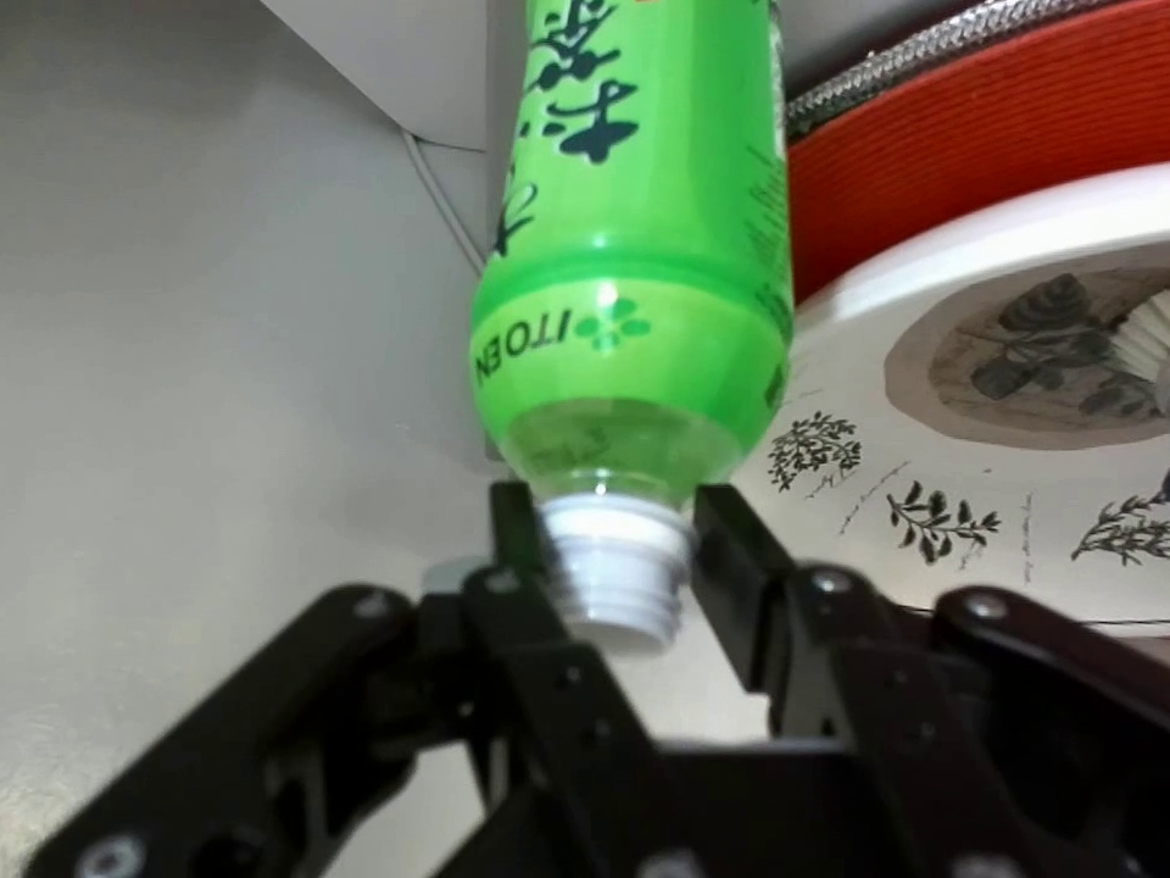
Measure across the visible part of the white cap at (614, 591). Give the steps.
Real size ~ 2.7 cm
Opposite edges: (614, 494), (614, 651)
Size in pixels = 651 - 494 = 157 px
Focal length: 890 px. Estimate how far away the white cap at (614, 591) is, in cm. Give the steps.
Distance from the camera = focal length * real size / size in pixels = 890 * 2.7 / 157 = 15.3 cm
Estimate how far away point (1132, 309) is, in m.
0.328
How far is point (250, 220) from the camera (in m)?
0.748
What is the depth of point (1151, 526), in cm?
44.3
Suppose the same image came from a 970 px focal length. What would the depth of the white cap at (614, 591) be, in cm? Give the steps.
Distance from the camera = focal length * real size / size in pixels = 970 * 2.7 / 157 = 16.7 cm
